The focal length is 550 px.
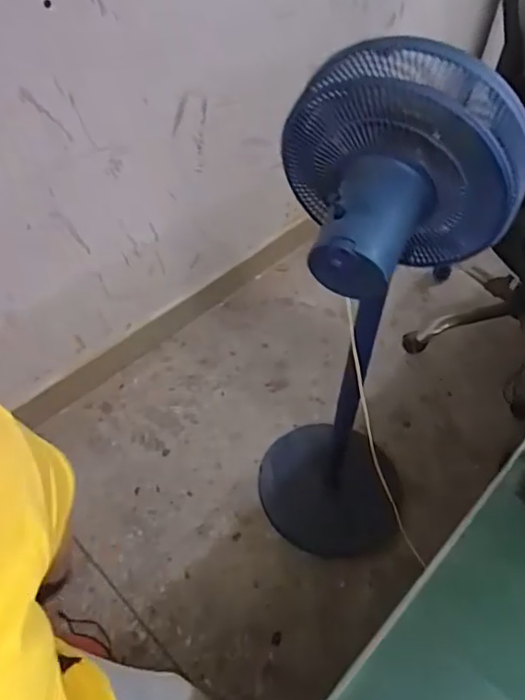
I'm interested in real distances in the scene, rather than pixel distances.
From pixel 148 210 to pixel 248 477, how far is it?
0.691m

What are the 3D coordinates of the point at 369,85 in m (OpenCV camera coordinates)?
(0.115, -0.283, 0.583)

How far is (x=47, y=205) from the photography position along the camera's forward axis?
114.5 centimetres

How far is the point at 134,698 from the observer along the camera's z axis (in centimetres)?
53.3

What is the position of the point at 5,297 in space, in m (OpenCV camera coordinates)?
(-0.525, -0.108, 1.115)

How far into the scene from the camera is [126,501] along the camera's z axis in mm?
1279

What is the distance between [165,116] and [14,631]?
3.826 ft

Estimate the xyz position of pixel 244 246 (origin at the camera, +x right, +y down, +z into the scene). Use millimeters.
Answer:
(-52, -303, 1597)

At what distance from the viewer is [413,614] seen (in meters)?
0.491

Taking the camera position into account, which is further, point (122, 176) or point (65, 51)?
point (122, 176)

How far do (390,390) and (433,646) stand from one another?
3.532 feet

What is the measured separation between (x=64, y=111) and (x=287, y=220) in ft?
2.989

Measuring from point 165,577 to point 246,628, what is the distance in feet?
0.638

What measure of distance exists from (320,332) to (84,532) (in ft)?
2.747

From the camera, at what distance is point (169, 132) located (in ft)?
4.126

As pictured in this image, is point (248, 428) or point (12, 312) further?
point (248, 428)

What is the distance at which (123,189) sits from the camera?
1.246 metres

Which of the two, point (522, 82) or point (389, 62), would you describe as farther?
point (522, 82)

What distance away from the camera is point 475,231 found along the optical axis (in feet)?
2.231

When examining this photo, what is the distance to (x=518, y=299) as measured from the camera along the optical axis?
1473mm

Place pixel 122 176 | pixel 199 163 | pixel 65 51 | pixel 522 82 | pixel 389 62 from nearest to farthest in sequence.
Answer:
pixel 389 62 < pixel 65 51 < pixel 522 82 < pixel 122 176 < pixel 199 163

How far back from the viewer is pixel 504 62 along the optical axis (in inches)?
41.65

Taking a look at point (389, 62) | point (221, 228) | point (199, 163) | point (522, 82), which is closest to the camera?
point (389, 62)
